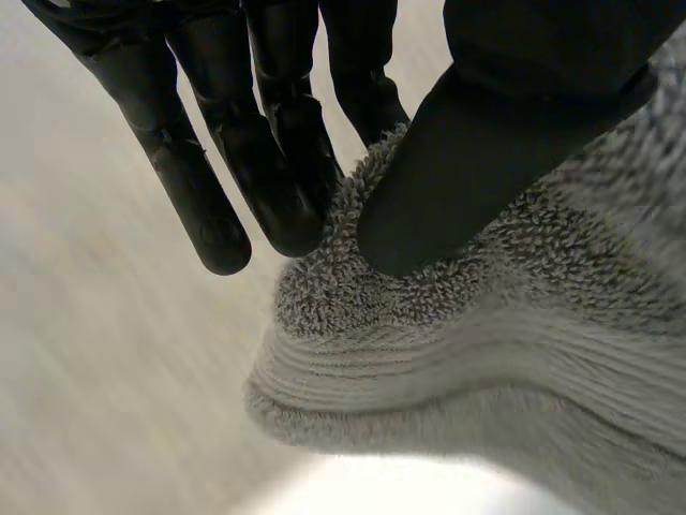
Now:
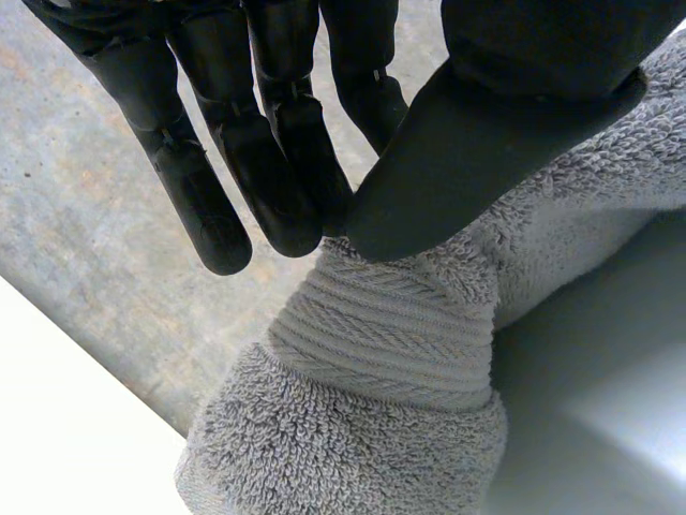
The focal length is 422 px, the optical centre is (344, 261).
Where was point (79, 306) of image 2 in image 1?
out of view
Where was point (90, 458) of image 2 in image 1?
out of view
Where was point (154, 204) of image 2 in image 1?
[44, 326]
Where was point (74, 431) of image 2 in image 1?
out of view
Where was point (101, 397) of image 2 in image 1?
out of view
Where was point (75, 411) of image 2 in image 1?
out of view
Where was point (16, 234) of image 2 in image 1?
out of view
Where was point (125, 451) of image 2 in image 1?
out of view
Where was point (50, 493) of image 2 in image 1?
out of view
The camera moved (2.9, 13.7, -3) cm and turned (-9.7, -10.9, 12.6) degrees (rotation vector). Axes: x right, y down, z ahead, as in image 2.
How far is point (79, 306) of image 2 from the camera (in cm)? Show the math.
Match in image 1: out of view, so can't triangulate
Estimated depth ≈ 59.9 cm
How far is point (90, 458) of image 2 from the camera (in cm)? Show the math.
Match in image 1: out of view, so can't triangulate
Estimated depth ≈ 55.0 cm
